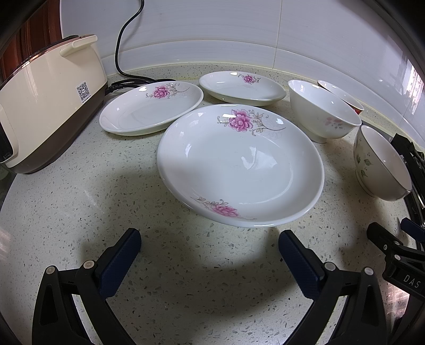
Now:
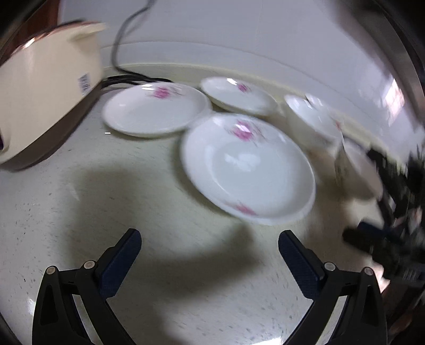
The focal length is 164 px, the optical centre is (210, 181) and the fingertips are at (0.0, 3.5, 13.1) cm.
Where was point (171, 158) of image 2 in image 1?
[156, 154]
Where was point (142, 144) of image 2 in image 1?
[133, 143]
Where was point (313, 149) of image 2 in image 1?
[327, 137]
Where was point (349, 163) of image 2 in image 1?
[371, 150]
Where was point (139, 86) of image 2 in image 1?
[138, 88]
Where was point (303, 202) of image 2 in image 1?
[308, 199]
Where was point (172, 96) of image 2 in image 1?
[169, 94]
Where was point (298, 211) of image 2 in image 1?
[302, 209]
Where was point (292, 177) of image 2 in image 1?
[296, 171]
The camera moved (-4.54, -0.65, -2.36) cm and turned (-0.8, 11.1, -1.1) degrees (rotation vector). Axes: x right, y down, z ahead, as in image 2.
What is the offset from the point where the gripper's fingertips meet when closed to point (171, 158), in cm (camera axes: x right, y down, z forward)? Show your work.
Match in image 1: (156, 154)
Lens distortion: small
Corrected for the turn = (156, 154) rotated by (0.8, -11.1, 1.1) degrees = (118, 148)
Shift in x = 118 - 171 = -53 px
Pixels from centre = 118 - 210 = -92 px
Depth = (focal length * move right - pixels from centre * move ahead) / shift = (164 * (-4.54) - (-92) * (-2.36)) / (-53) = (-744.56 - 217.12) / (-53) = -961.68 / (-53) = 18.1 cm
Right of the camera: about -4.4 cm
Down from the camera: about -2.7 cm
Offset = (right, down, depth) - fingertips = (-4.4, -2.7, 18.1) - (0.0, 3.5, 13.1) = (-4.4, -6.2, 5.0) cm
Between the fingers? no
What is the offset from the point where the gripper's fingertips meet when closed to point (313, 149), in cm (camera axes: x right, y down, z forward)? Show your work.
Match in image 1: (327, 137)
Lens distortion: too large to triangulate
Depth: about 23.2 cm
Right of the camera: about 17.4 cm
Down from the camera: about -5.4 cm
Offset = (right, down, depth) - fingertips = (17.4, -5.4, 23.2) - (0.0, 3.5, 13.1) = (17.4, -8.9, 10.1) cm
Between the fingers? no
